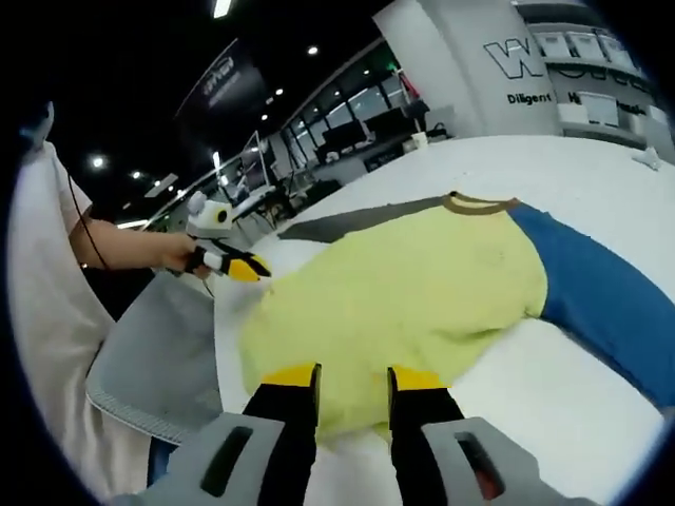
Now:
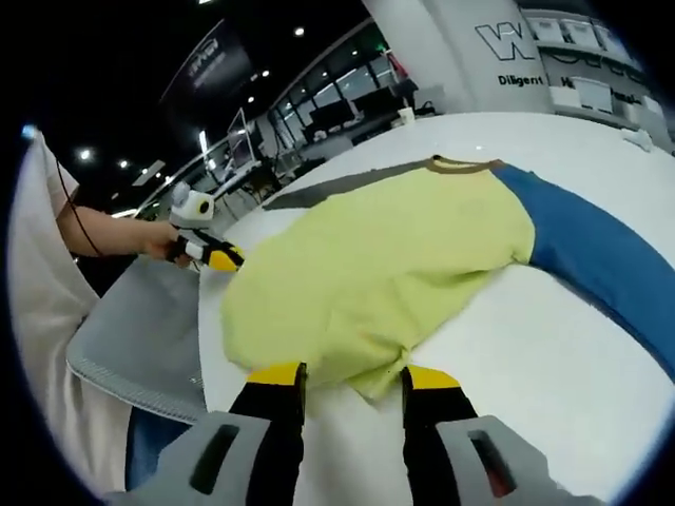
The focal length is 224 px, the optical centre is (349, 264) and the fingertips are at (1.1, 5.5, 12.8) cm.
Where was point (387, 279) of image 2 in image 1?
[405, 329]
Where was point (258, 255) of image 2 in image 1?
[277, 292]
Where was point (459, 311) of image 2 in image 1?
[475, 366]
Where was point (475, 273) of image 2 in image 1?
[490, 330]
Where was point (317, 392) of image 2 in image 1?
[341, 435]
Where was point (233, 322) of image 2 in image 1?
[253, 354]
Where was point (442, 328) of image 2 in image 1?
[458, 380]
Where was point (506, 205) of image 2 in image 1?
[521, 251]
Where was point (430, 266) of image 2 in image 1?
[446, 317]
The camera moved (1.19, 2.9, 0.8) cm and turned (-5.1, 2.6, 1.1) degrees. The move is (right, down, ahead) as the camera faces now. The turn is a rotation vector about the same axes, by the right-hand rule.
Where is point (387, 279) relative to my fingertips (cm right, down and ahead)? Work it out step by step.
Same point in image 1: (405, 329)
Lens distortion: too large to triangulate
Depth by eye ≈ 17.3 cm
Right of the camera = (x - centre x) * depth / focal length = (387 - 349) * 17.3 / 224 = 2.9 cm
Down from the camera = (y - centre y) * depth / focal length = (279 - 264) * 17.3 / 224 = 1.2 cm
Offset = (right, down, depth) - fingertips = (2.9, 1.2, 17.3) - (1.1, 5.5, 12.8) = (1.8, -4.3, 4.5) cm
Is that point where the fingertips would close? no
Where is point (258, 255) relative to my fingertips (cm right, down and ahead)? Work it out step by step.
Same point in image 1: (277, 292)
Lens distortion: too large to triangulate
Depth by eye ≈ 32.3 cm
Right of the camera ≈ -13.9 cm
Down from the camera ≈ -1.4 cm
Offset = (right, down, depth) - fingertips = (-13.9, -1.4, 32.3) - (1.1, 5.5, 12.8) = (-15.0, -6.9, 19.5) cm
Is that point where the fingertips would close? no
